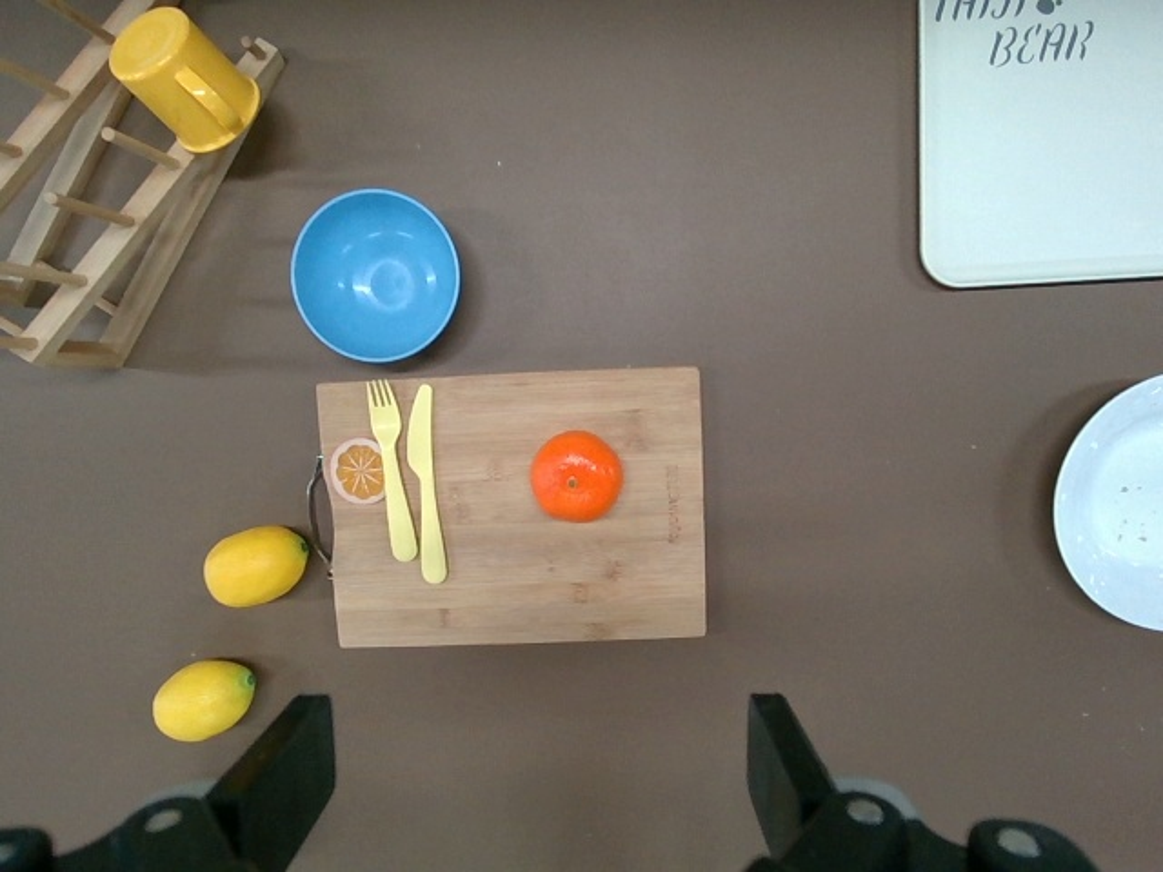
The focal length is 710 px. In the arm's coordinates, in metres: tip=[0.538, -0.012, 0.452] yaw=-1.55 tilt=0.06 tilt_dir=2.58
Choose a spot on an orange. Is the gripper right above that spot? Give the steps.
Orange: pixel (575, 473)
Going straight down, the gripper lands at: (591, 452)
Offset right in the picture: about -0.012 m
Offset up in the picture: about -0.015 m
Picture right, in the arm's axes = (cos(yaw), sin(yaw)) = (cos(-1.55), sin(-1.55)) = (0.021, -1.000)
Picture up, in the arm's axes = (-sin(yaw), cos(yaw)) = (1.000, 0.021)
Move = offset right * picture right + offset up * picture up = -0.012 * (0.021, -1.000) + (-0.015) * (1.000, 0.021) = (-0.015, 0.012) m
Target = tip + move = (0.538, -0.012) + (-0.015, 0.012) = (0.523, 0.000) m
Length of the move = sqrt((-0.015)^2 + 0.012^2) = 0.019 m
Lined up (within 0.02 m)? 0.019 < 0.02, so yes
